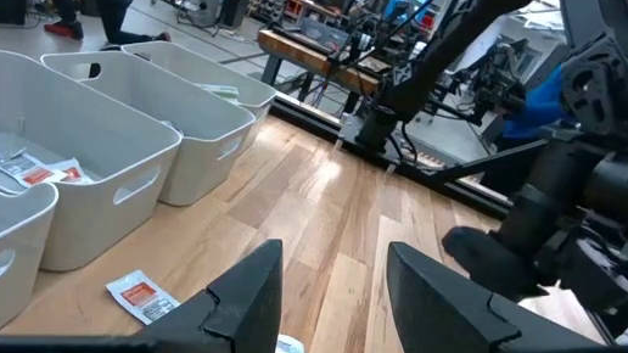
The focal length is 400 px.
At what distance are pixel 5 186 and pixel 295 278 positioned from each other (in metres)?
0.260

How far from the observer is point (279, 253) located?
0.316 feet

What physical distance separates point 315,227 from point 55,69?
1.052ft

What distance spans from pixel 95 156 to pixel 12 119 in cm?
8.9

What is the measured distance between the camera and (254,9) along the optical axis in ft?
12.442

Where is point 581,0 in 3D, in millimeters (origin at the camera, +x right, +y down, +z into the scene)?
(259, -170, 397)

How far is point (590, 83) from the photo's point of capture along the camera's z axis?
342mm

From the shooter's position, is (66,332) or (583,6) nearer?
(66,332)

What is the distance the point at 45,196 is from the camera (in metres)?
0.227

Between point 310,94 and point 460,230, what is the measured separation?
6.130 feet

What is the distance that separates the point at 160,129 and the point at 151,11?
410.1cm

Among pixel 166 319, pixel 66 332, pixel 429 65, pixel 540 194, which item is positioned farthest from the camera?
pixel 429 65

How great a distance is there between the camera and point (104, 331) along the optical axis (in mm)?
241

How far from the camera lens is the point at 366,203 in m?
0.587

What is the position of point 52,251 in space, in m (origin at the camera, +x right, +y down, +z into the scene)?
(-0.178, 0.051, 0.259)

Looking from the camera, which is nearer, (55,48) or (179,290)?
(179,290)

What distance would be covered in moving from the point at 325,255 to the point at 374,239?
99 mm

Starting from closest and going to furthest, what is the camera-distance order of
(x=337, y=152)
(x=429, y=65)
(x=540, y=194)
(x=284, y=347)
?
(x=284, y=347), (x=540, y=194), (x=429, y=65), (x=337, y=152)

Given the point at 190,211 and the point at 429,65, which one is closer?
the point at 190,211

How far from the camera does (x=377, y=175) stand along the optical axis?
2.323 ft

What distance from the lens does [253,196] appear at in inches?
18.67

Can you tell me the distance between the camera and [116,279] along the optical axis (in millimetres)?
282

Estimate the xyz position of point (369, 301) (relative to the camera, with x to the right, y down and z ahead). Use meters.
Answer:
(0.054, 0.122, 0.381)
